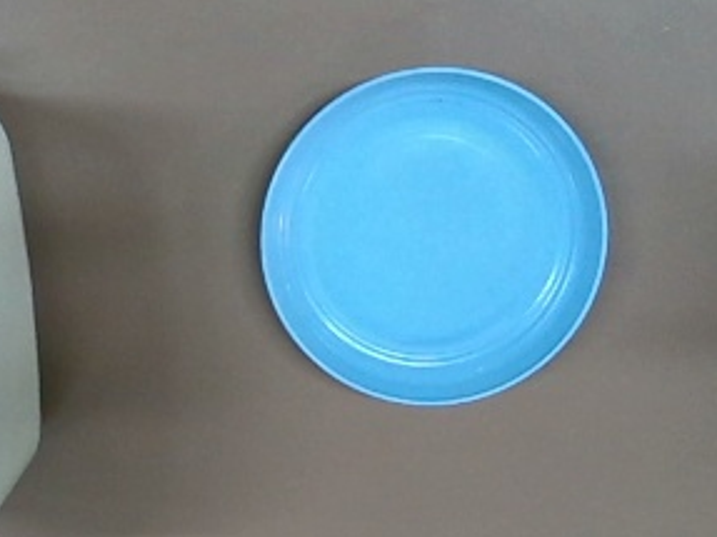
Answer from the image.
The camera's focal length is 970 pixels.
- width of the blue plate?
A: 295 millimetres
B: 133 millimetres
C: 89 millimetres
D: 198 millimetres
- D
